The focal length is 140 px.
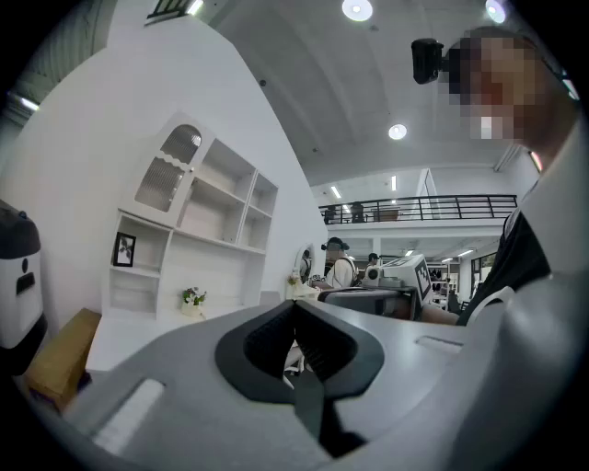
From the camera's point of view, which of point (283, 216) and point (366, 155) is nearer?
point (283, 216)

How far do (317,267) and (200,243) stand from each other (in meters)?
1.993

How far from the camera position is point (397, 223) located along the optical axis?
369.6 cm

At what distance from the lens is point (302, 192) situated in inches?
83.43

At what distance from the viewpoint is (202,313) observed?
766mm

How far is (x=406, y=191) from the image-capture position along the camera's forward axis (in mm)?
5159

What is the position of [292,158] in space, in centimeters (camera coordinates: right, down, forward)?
(-3.2, -112.3, 192.8)

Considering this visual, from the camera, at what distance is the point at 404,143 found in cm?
352.3

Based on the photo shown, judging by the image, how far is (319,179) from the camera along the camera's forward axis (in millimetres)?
5439

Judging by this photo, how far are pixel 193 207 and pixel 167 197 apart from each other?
1.064ft

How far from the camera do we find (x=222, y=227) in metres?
1.053

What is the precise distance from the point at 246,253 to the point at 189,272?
0.516 meters

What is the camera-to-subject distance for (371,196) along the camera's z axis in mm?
5684

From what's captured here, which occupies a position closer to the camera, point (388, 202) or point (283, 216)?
point (283, 216)

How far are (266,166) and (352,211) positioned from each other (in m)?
4.115

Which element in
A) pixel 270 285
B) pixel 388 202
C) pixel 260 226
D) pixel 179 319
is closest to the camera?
pixel 179 319

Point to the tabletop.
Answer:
(133, 333)

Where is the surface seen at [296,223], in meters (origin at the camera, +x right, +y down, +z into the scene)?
(0.034, -0.151, 1.964)
